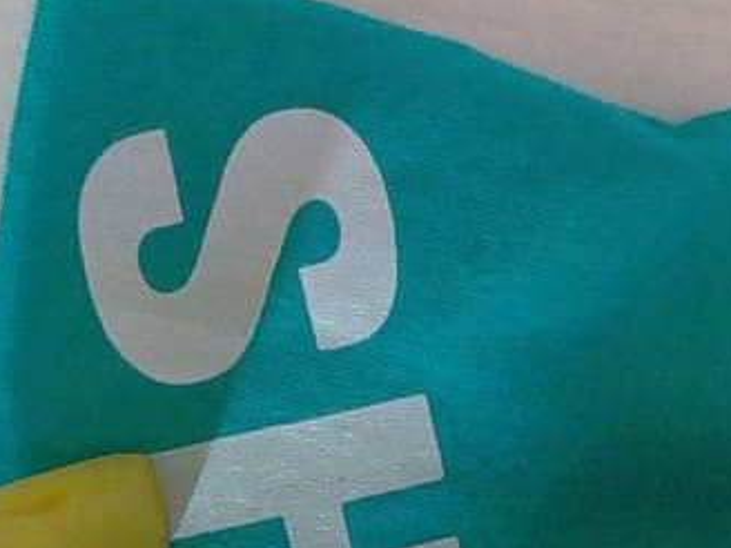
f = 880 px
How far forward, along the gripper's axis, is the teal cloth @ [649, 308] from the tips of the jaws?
Counting only the direction the gripper points, the teal cloth @ [649, 308] is ahead of the jaw tips by 2.4 centimeters.

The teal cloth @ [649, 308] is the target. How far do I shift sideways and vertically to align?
To aim the arm at the teal cloth @ [649, 308], jog it 2.2 centimeters right and 0.8 centimeters up.

